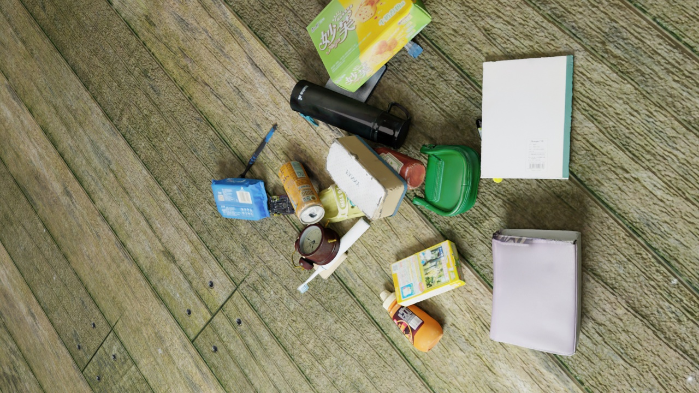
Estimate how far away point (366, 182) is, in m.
0.91
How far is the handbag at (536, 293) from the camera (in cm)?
86.8
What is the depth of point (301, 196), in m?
1.04
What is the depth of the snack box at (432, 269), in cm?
97.9
